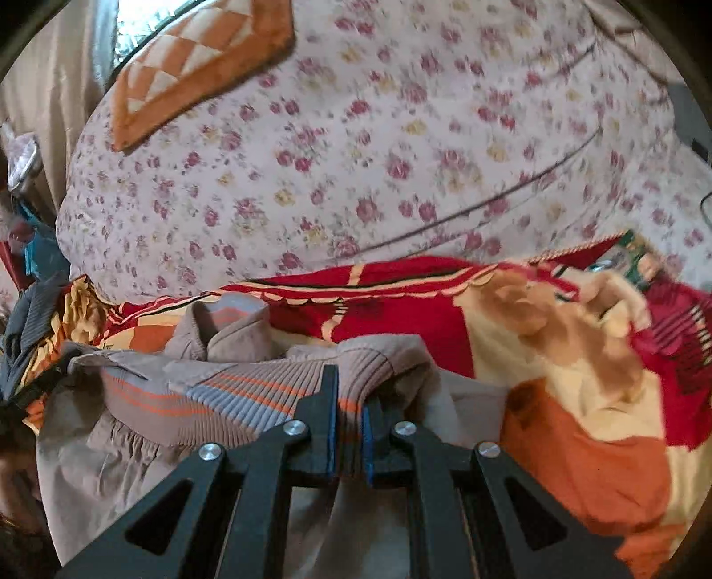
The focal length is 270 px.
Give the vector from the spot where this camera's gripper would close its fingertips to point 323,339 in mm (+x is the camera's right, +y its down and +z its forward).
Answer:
(-21, -2, 127)

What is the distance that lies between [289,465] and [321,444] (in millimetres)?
12

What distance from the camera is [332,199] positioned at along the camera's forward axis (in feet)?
0.98

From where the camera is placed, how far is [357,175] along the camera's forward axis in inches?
11.25

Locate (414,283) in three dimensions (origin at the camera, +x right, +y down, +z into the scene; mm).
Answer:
(74, -21, 281)

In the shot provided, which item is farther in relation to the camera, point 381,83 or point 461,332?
point 381,83

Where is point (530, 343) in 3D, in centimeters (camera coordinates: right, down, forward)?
(14.5, 3.1, 17.5)

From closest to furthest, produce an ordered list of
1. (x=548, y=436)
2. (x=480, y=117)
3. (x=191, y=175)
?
(x=548, y=436) → (x=480, y=117) → (x=191, y=175)

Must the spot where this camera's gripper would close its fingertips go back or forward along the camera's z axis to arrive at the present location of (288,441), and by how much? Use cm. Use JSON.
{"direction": "back", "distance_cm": 5.7}

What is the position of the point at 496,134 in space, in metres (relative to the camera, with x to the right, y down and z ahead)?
(0.177, -0.197, 0.235)

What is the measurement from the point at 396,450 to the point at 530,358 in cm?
14.5

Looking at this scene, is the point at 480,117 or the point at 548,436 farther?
the point at 480,117

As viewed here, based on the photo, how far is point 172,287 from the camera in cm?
40.0

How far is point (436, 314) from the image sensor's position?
0.779 ft

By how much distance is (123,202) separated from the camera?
15.47 inches

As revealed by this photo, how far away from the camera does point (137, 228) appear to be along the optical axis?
393 mm

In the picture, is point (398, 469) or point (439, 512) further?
point (398, 469)

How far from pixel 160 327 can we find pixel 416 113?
0.48m

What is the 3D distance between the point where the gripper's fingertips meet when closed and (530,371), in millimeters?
128

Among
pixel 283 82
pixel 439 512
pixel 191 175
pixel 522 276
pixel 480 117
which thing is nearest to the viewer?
pixel 439 512

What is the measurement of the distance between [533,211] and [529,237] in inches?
1.28

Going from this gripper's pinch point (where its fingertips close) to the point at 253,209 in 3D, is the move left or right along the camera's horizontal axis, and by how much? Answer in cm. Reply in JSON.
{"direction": "left", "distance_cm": 11.8}

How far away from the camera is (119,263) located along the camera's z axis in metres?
0.42

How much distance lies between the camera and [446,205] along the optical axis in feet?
0.88

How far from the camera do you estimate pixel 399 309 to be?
0.26 meters

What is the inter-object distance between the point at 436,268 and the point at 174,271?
15.50 inches

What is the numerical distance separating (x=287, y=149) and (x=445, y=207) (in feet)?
0.68
